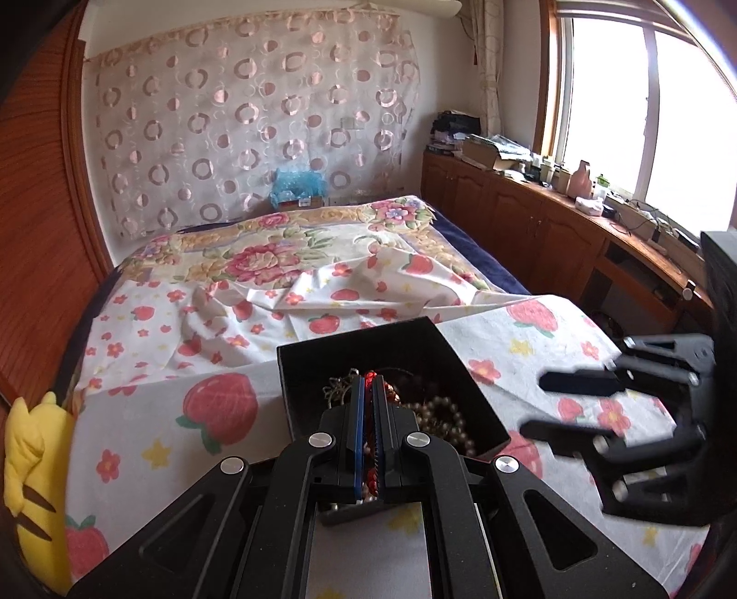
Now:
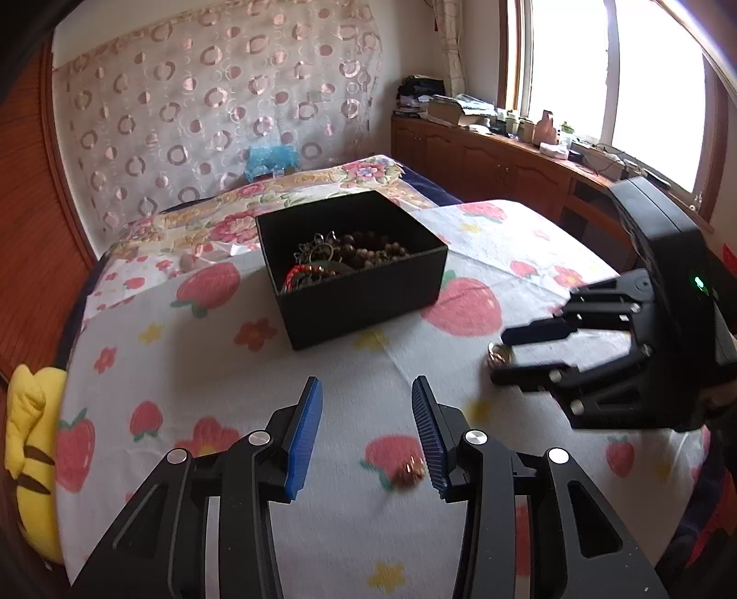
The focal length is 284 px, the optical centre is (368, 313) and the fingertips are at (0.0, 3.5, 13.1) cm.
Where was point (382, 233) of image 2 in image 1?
[431, 380]
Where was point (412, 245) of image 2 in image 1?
[467, 408]
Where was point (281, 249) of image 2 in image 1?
[307, 374]
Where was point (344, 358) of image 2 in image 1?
[377, 540]
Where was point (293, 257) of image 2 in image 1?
[322, 392]
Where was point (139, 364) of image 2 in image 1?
[147, 488]
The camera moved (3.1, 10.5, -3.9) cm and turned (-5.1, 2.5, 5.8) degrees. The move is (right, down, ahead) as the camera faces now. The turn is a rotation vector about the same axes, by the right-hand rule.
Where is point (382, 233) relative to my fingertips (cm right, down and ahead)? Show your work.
Same point in image 1: (431, 380)
Lens distortion: small
Without the rotation = (431, 380) rotated by (5.1, -2.5, -5.8) degrees = (422, 347)
Disparity in y = 347 - 233 = 114 px
Pixels from centre = 347 - 313 = 34 px
Depth = (focal length * move down - pixels from centre * move ahead) / disparity = (284 * 10.5 - 34 * (-3.9)) / 114 = (2982 - (-132.6)) / 114 = 3114.6 / 114 = 27.3 cm
Right of the camera: about 1.4 cm
Down from the camera: about -7.9 cm
Offset = (right, down, depth) - fingertips = (1.4, -7.9, 27.3) - (0.0, 3.5, 13.1) = (1.4, -11.4, 14.2) cm
Between the fingers? no
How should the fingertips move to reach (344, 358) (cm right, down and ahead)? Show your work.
Same point in image 1: (377, 540)
Lens distortion: too large to triangulate
Depth: about 19.9 cm
Right of the camera = (x - centre x) * depth / focal length = (344 - 368) * 19.9 / 284 = -1.7 cm
Down from the camera = (y - centre y) * depth / focal length = (358 - 313) * 19.9 / 284 = 3.2 cm
Offset = (right, down, depth) - fingertips = (-1.7, 3.2, 19.9) - (0.0, 3.5, 13.1) = (-1.7, -0.3, 6.8) cm
Between the fingers? no
